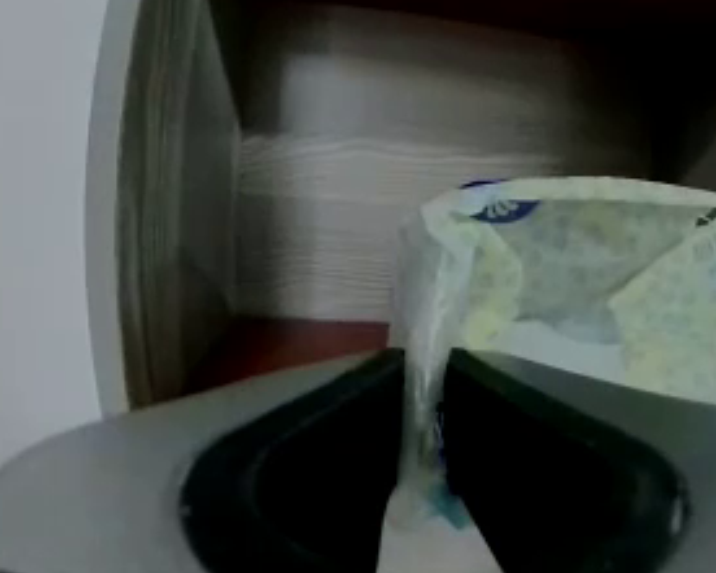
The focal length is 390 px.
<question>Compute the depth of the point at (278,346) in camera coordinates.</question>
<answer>23.0 centimeters</answer>
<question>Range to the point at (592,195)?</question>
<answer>11.1 centimeters</answer>
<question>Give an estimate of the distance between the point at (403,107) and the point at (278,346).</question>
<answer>16.1 centimeters</answer>
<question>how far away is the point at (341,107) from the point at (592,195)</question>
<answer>16.4 centimeters</answer>
